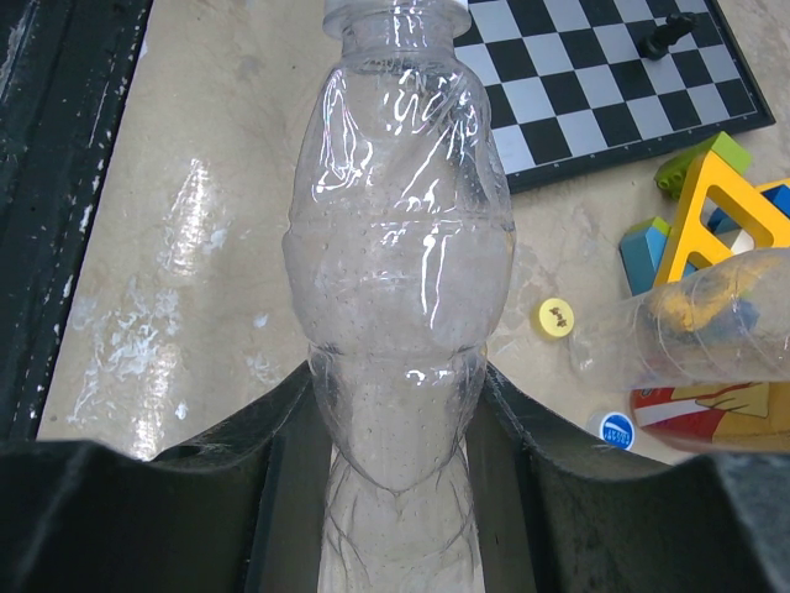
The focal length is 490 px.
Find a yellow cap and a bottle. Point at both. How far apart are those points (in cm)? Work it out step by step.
Yellow cap: at (552, 315), depth ≈ 35.0 cm
Bottle: at (399, 240), depth ≈ 8.9 cm
Offset in the image plane ≈ 10.9 cm
Depth offset = 35.0 − 8.9 = 26.1 cm
Straight-line distance = √(offset in the image plane² + depth offset²) = √(10.9² + 26.1²) = 28.3 cm
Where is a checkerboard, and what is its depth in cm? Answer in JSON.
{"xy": [580, 105], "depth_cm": 38.5}
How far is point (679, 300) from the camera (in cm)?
25.4
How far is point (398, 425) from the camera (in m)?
0.094
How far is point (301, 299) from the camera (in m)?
0.098
